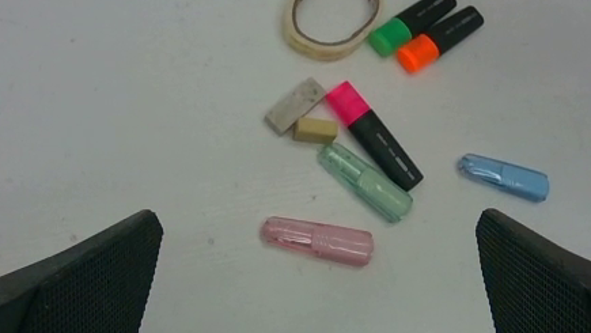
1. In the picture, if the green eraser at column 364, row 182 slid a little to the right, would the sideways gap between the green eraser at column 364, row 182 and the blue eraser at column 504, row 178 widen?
no
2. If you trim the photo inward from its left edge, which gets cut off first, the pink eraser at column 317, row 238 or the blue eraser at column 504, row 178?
the pink eraser
